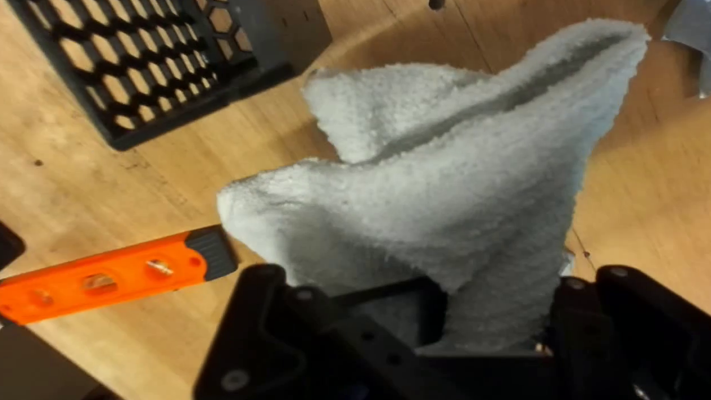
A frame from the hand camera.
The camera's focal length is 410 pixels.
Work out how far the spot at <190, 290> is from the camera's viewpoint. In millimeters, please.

Approximately 355 millimeters.

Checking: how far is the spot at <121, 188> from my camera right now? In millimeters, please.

I'd estimate 314 millimeters.

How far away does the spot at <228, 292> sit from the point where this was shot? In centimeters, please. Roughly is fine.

I'd estimate 35 centimeters.

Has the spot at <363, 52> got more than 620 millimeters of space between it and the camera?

Nope.

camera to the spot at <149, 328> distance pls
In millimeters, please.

377 millimeters from the camera.

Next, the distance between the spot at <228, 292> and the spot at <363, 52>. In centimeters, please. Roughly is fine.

About 23 centimeters, straight-line.

